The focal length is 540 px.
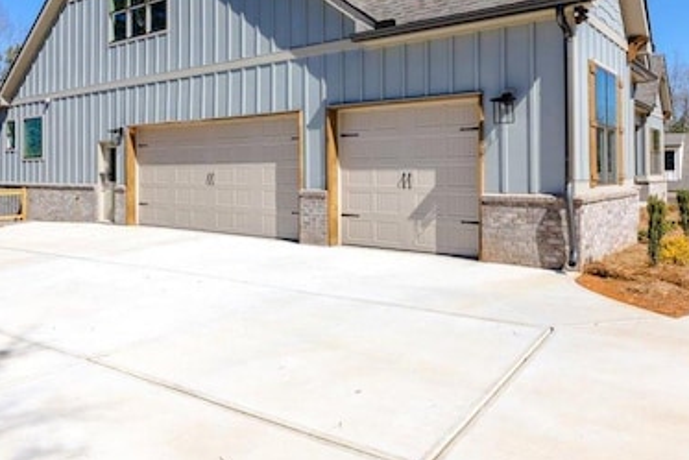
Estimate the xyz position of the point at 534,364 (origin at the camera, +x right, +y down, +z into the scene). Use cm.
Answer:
(137, 96, 422)

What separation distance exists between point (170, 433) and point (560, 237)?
6.50m

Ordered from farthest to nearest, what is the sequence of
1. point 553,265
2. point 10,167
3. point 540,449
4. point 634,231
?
1. point 10,167
2. point 634,231
3. point 553,265
4. point 540,449

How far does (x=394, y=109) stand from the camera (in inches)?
371

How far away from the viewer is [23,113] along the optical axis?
52.0 ft

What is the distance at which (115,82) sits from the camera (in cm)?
1344

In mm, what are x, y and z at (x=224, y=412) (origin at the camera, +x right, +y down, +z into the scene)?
(-732, 1085, 3297)

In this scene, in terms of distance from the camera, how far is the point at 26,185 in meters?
15.8

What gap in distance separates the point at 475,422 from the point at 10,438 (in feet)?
8.51

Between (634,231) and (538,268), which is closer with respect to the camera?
(538,268)

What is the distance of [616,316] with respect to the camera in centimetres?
568

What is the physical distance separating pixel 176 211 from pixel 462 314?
8919 mm

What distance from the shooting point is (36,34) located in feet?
48.9

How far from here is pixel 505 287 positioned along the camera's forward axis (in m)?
6.93

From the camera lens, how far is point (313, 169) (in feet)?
33.7

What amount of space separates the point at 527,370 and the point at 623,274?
166 inches

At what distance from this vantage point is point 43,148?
1532cm

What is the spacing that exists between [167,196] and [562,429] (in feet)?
37.3

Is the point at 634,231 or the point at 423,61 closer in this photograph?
the point at 423,61

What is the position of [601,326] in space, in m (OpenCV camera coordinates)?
(2.33, 0.85, 5.33)

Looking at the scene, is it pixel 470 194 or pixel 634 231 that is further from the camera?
pixel 634 231

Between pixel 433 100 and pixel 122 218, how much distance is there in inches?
350

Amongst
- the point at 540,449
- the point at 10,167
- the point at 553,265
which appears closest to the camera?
the point at 540,449
